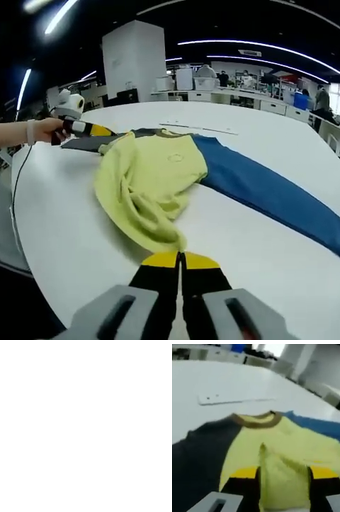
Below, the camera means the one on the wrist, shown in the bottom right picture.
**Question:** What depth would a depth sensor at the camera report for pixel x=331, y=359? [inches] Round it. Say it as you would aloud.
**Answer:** One hundred thirty inches.

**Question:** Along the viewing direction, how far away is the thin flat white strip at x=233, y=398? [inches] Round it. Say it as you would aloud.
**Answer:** Thirteen inches.

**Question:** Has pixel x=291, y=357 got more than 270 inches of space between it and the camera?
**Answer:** No.

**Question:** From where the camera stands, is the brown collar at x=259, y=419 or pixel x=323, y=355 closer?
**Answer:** The brown collar at x=259, y=419.

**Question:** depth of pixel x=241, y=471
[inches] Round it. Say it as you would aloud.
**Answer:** Four inches.

